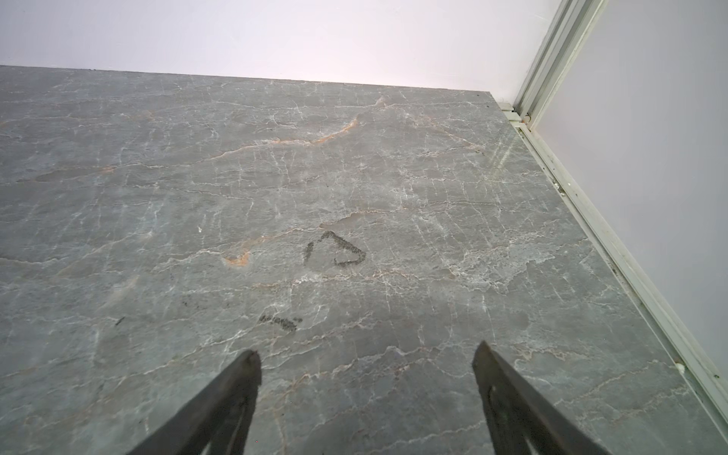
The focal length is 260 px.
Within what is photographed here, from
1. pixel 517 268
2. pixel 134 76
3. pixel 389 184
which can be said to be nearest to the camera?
pixel 517 268

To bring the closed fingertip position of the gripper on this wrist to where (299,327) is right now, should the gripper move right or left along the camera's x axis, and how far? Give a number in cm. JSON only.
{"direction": "left", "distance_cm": 4.4}

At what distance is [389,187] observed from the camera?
10.18 inches

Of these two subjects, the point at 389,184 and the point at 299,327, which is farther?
the point at 389,184

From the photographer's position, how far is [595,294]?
0.199 m

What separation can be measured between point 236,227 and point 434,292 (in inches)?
6.69

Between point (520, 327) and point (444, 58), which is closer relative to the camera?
point (520, 327)

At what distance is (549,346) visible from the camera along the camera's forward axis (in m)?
0.172

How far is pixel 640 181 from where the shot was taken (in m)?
0.250

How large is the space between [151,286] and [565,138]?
1.532ft

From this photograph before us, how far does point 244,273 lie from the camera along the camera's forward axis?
0.191 meters

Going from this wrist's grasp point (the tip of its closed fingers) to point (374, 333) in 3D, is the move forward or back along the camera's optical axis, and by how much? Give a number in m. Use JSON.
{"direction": "forward", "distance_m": 0.076}

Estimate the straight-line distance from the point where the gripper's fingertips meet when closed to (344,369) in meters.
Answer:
0.073

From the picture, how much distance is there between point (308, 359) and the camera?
158 millimetres

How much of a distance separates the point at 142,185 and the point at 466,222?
1.000 feet

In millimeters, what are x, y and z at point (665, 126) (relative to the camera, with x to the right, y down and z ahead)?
(274, -80, 235)

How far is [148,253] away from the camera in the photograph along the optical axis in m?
0.196

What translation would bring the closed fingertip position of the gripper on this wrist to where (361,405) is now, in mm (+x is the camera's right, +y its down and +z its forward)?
(-3, 49, 52)

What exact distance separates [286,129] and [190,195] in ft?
0.418

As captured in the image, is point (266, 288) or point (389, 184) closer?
point (266, 288)

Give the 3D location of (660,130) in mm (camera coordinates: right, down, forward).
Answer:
(273, -77, 238)

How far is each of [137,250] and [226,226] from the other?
0.064 meters

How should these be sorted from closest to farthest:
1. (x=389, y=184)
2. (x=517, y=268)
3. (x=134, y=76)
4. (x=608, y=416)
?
(x=608, y=416)
(x=517, y=268)
(x=389, y=184)
(x=134, y=76)

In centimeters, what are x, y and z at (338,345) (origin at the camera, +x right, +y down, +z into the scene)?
(-1.9, 7.6, 16.5)

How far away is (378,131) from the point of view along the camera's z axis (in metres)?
0.319

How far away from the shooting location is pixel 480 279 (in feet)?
0.658

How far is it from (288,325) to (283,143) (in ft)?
0.647
